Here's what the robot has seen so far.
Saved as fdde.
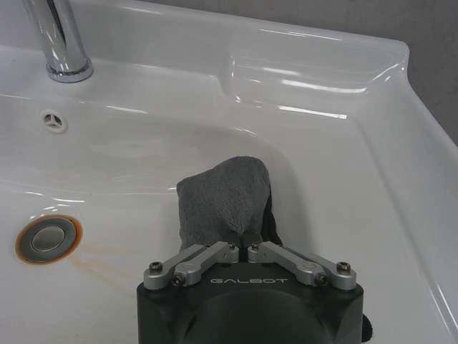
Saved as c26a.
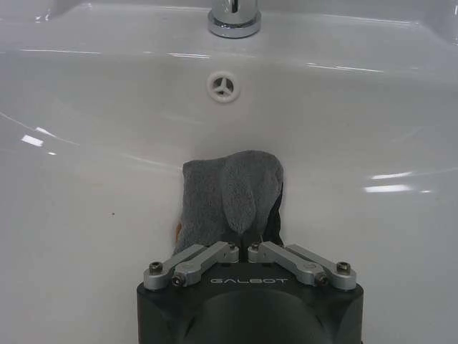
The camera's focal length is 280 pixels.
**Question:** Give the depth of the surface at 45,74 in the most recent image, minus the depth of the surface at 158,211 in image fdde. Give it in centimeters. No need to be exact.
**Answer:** -9 cm

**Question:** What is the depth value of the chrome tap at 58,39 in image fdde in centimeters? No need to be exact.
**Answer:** approximately 29 cm

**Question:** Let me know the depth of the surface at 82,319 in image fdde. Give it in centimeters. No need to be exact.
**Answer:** approximately 27 cm

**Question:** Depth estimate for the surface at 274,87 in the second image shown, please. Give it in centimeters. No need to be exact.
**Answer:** approximately 23 cm

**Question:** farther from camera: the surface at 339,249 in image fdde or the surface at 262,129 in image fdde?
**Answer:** the surface at 262,129 in image fdde

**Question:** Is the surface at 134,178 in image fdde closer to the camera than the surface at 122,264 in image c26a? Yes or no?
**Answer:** no

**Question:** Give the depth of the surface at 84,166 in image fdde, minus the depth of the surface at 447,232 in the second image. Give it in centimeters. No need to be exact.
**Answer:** 10 cm

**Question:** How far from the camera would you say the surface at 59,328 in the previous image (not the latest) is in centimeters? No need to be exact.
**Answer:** approximately 26 cm

